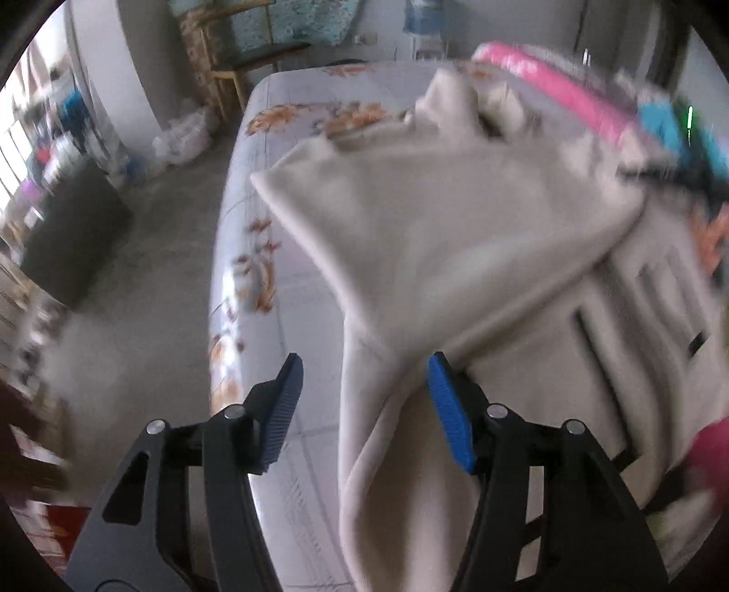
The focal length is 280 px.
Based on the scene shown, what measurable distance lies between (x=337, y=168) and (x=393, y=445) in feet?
0.632

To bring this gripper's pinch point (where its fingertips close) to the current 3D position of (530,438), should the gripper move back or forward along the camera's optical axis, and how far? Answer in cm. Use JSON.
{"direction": "back", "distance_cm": 6.5}

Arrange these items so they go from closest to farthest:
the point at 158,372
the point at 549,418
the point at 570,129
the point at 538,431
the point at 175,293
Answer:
the point at 538,431 → the point at 549,418 → the point at 570,129 → the point at 158,372 → the point at 175,293

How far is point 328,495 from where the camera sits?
11.5 centimetres

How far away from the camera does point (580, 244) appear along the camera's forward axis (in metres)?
0.169

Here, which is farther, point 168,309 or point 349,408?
point 168,309

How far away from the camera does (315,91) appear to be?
355 mm

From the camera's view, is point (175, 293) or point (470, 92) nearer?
point (470, 92)

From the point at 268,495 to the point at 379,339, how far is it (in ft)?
0.352

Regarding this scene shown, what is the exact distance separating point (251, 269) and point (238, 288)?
0.016 metres

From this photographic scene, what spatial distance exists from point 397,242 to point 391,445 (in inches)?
4.55

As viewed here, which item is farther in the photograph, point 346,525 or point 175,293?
point 175,293

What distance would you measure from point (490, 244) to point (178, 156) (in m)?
1.450

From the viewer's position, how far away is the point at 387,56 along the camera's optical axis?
4.499 feet

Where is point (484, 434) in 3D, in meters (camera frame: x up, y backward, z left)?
(-0.043, -0.069, -0.035)

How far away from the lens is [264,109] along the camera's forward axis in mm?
326

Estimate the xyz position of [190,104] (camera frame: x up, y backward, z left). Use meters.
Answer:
(1.051, -1.087, 0.998)

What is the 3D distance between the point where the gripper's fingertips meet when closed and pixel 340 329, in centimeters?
3.5

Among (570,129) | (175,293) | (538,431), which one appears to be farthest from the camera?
(175,293)

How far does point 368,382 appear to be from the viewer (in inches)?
4.98

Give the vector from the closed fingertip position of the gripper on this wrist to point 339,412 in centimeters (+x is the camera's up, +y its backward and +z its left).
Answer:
(-2.9, -0.6, 1.4)

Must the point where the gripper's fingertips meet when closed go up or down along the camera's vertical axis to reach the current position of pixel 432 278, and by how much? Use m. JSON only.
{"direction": "up", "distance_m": 0.041}

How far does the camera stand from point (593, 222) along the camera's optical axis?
0.188 meters

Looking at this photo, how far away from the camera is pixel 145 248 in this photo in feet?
2.686

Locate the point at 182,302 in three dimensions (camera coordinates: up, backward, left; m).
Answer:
(-0.038, -0.709, 0.549)

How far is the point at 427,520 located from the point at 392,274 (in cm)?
13.7

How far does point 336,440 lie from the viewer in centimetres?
12.9
